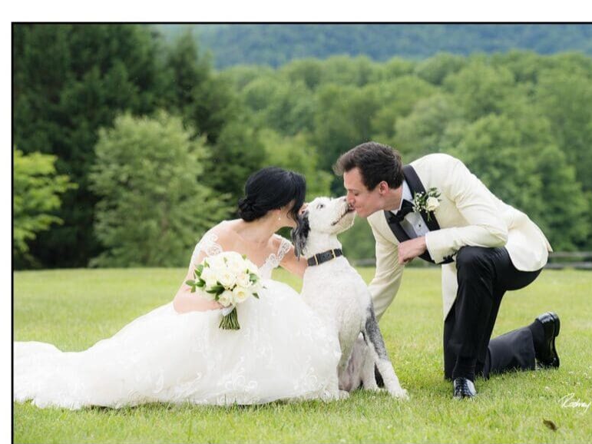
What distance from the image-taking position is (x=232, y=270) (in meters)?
5.89

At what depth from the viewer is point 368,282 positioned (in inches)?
745

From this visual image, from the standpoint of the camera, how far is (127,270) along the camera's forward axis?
2447 centimetres

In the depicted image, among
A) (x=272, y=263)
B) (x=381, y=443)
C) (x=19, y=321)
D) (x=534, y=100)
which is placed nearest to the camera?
(x=381, y=443)

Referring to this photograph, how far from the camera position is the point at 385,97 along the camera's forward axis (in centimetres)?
4638

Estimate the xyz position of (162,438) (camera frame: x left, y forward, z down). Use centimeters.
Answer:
(89, 559, 144)

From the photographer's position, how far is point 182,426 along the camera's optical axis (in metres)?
5.75

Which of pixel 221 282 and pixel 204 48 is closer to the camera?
pixel 221 282

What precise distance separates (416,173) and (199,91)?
33623 millimetres

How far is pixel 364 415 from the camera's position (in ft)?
19.5

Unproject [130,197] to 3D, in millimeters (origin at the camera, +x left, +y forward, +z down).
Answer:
(6392, 32618, -960)

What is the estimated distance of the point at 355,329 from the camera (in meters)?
6.38

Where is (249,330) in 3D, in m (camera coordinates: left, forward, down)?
(0.35, 6.33, 0.82)

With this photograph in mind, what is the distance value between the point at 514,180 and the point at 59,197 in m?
20.9

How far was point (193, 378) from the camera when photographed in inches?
247

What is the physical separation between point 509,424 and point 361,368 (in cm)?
135

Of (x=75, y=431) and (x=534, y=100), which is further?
(x=534, y=100)

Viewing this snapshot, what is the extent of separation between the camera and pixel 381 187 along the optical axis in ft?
21.3

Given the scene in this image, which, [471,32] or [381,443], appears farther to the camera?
[471,32]

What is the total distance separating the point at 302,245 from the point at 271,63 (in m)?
44.3

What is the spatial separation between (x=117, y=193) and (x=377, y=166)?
28008mm

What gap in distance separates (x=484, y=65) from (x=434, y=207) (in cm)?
4269

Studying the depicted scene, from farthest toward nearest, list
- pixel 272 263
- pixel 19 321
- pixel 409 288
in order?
pixel 409 288
pixel 19 321
pixel 272 263
